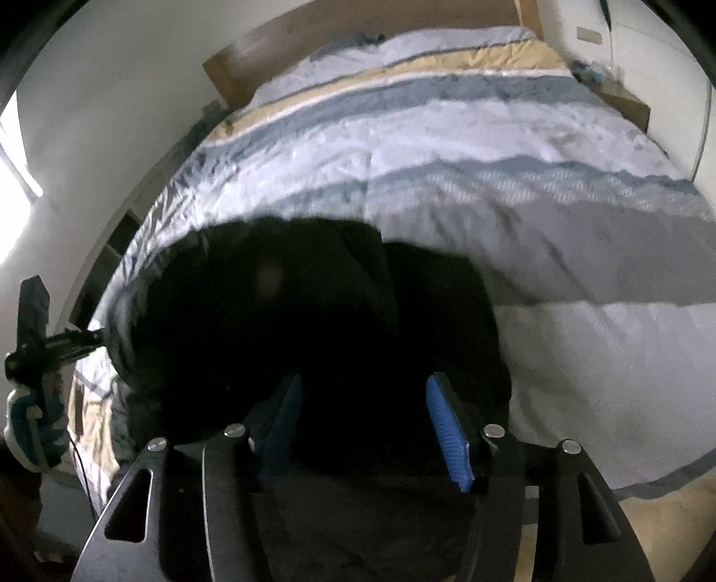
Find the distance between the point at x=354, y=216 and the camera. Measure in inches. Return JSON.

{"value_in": 15.2}

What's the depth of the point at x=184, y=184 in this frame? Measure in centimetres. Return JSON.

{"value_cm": 84.6}

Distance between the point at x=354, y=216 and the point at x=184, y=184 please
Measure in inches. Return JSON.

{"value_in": 36.0}

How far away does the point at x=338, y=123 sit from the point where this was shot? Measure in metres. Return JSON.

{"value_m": 0.611}

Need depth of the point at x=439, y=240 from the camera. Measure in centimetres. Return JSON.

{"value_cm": 31.0}

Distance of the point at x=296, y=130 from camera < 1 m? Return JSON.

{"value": true}

